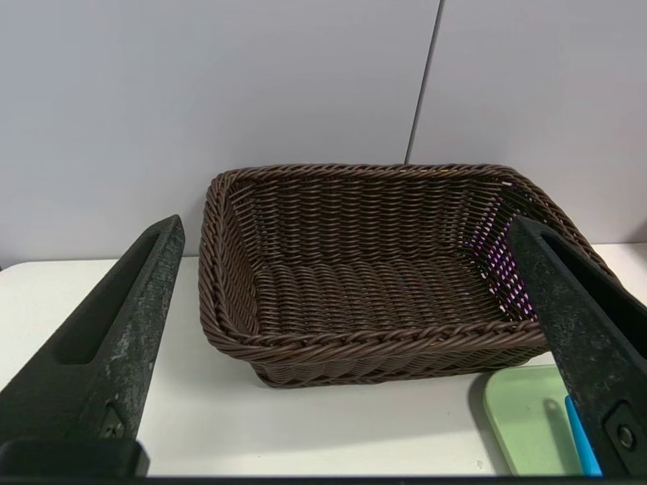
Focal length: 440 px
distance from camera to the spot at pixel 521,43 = 14.2 inches.
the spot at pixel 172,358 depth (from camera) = 14.2 inches.
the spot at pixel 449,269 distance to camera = 17.8 inches.
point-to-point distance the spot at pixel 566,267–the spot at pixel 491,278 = 14.0 inches.
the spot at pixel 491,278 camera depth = 17.2 inches.
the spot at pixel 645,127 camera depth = 16.9 inches.
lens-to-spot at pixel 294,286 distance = 16.4 inches.
